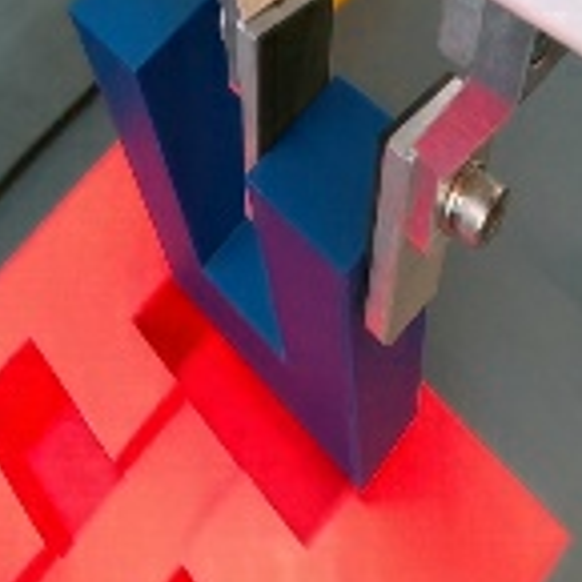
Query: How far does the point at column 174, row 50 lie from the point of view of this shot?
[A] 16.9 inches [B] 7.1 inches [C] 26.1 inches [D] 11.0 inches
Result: B
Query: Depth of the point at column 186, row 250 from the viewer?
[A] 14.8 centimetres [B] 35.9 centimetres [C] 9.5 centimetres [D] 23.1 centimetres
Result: D
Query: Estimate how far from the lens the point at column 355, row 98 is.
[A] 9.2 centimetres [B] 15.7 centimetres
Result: B
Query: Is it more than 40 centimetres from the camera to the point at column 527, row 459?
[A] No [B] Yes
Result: A
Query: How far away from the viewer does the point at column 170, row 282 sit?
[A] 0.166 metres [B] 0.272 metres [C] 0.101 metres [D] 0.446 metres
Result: B
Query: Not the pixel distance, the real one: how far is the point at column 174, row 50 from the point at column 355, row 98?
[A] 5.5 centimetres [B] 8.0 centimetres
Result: A
